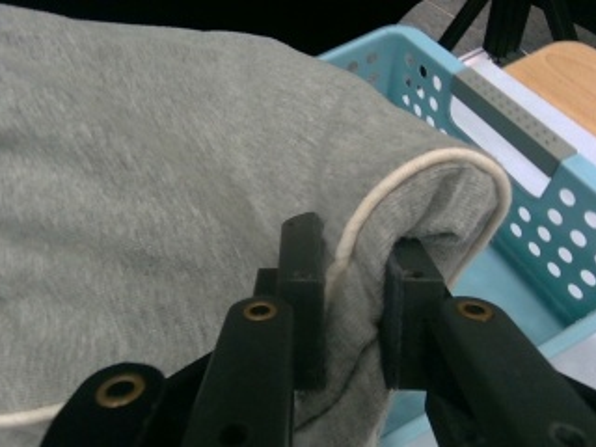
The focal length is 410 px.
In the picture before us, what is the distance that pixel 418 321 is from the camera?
0.250 ft

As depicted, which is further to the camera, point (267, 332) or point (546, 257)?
point (546, 257)

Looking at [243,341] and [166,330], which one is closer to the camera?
[243,341]

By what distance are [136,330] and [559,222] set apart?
0.197 m

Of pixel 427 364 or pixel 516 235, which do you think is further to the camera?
pixel 516 235

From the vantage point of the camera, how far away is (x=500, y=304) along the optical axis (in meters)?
0.228

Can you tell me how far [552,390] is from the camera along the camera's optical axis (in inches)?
2.05

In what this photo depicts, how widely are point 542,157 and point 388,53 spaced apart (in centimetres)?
12.6

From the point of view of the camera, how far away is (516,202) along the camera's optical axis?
0.221 meters

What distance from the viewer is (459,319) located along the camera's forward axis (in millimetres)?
69

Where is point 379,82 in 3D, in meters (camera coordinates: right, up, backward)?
(0.057, 0.099, -0.284)

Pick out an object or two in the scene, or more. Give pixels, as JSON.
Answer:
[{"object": "white drawstring", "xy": [397, 177]}]

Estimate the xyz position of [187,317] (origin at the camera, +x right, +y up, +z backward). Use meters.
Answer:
(-0.037, -0.031, -0.136)

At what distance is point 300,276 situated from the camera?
0.078 m

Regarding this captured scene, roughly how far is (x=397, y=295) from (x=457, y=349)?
17mm

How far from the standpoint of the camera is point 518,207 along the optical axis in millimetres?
222

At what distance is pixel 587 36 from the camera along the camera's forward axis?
3.936ft

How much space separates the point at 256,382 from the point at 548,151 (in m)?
0.186
